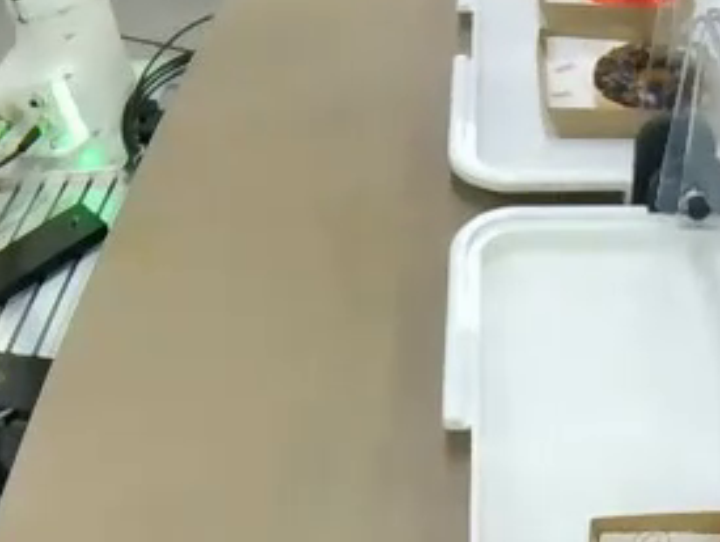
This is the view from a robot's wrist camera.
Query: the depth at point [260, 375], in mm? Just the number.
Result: 559
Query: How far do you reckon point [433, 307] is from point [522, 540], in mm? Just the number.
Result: 181
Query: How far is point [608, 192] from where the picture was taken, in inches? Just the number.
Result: 25.2
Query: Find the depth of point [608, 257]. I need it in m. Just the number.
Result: 0.585
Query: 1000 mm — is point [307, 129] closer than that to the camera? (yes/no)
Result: yes
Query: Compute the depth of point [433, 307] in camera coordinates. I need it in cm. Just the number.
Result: 58.5
